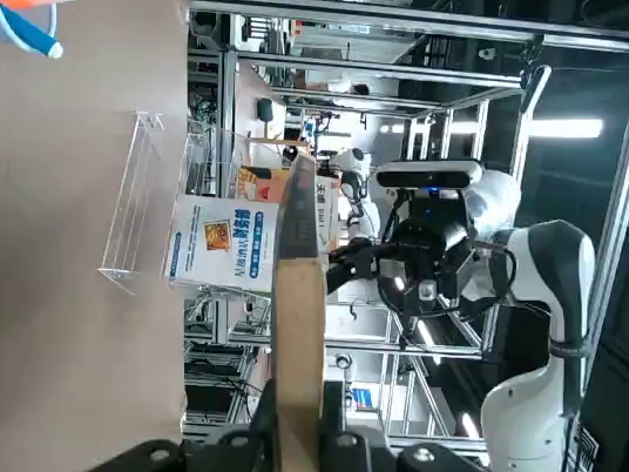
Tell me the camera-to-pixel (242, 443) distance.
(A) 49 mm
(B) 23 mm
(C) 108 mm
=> C
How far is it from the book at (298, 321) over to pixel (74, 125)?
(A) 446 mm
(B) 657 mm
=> B
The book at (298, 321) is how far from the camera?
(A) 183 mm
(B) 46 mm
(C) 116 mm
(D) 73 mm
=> C
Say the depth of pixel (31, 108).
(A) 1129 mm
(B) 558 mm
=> B
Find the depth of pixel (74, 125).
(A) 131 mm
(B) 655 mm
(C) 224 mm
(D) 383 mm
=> B
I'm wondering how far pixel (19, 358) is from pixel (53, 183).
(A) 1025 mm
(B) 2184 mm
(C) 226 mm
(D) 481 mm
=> C
